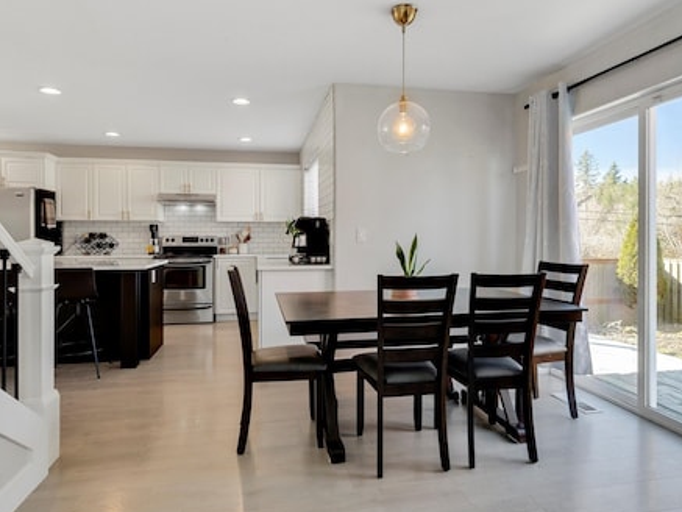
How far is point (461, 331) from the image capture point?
3.94 metres

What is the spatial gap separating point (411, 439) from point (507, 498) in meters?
0.67

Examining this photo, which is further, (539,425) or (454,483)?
(539,425)

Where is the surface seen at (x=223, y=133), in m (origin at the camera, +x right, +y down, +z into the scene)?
(-1.47, -1.54, 5.62)

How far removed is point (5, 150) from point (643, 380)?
24.0 feet

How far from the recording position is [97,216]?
621 cm

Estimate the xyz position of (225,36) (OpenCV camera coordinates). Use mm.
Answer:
(-763, -1449, 2931)

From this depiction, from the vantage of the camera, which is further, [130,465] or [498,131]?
[498,131]

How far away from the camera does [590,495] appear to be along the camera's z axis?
206cm

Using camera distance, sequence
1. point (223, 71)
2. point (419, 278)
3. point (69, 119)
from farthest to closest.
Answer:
point (69, 119) > point (223, 71) > point (419, 278)

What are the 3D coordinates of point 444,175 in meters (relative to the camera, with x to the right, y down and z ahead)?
(0.92, -0.73, 4.07)

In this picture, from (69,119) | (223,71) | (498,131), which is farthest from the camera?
(69,119)

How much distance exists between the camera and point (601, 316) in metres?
3.41

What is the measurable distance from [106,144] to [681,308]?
658cm

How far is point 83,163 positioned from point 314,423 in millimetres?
5256

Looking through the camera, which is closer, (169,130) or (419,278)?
(419,278)

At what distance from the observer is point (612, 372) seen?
10.8ft

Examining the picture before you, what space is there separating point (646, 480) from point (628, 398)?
1039 mm

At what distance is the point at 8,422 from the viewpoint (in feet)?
6.12

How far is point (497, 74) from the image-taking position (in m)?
3.66

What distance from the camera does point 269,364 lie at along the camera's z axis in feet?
7.97

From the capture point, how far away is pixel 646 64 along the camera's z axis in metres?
2.80

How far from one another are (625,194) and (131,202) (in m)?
5.83
